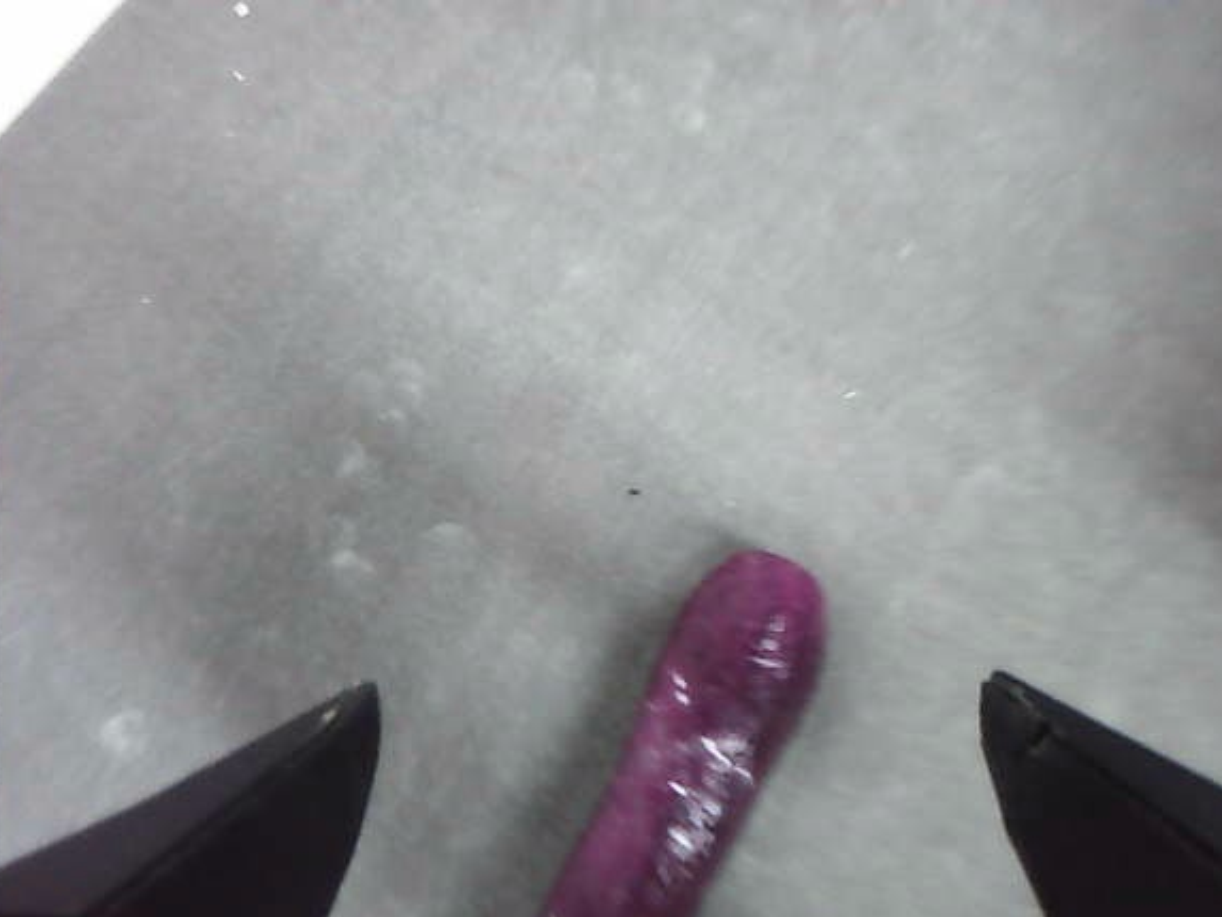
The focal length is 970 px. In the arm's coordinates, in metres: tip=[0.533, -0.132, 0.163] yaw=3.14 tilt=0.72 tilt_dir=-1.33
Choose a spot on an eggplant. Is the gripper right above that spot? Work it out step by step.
Eggplant: pixel (689, 811)
Going straight down, the gripper lands at: (792, 778)
Error right in the picture ≈ -0.022 m
Error up in the picture ≈ -0.009 m
Picture right, in the arm's axes = (cos(yaw), sin(yaw)) = (cos(3.14), sin(3.14)) = (-1.000, 0.002)
Picture up, in the arm's axes = (-sin(yaw), cos(yaw)) = (-0.002, -1.000)
Move = error right * picture right + error up * picture up = -0.022 * (-1.000, 0.002) + (-0.009) * (-0.002, -1.000) = (0.022, 0.009) m
Goal = tip + move = (0.533, -0.132) + (0.022, 0.009) = (0.555, -0.123) m
Length of the move = sqrt(0.022^2 + 0.009^2) = 0.024 m
Lined up (within 0.02 m)? 0.024 >= 0.02, so no
